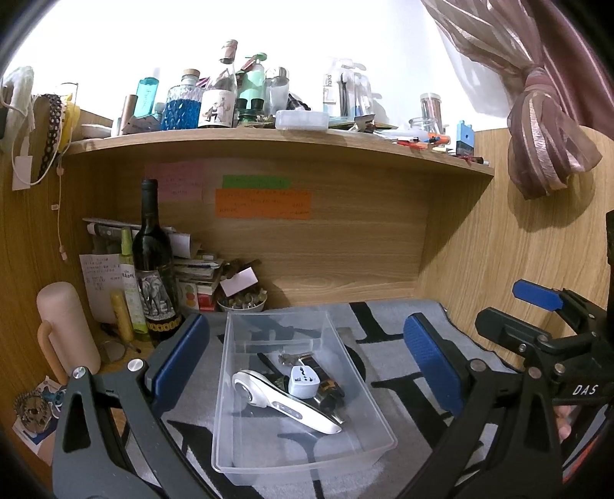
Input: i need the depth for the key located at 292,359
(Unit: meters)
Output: roughly 0.351 m
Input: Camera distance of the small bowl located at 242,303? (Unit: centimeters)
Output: roughly 44.1 cm
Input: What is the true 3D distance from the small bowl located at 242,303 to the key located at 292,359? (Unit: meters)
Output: roughly 0.154 m
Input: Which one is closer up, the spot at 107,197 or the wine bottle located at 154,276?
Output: the wine bottle located at 154,276
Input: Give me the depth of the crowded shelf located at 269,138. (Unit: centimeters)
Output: roughly 26.4 cm
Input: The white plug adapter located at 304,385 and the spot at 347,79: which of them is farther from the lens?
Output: the spot at 347,79
